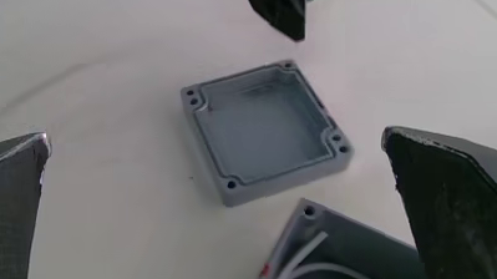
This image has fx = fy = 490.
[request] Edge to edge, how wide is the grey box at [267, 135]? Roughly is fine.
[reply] 7 centimetres
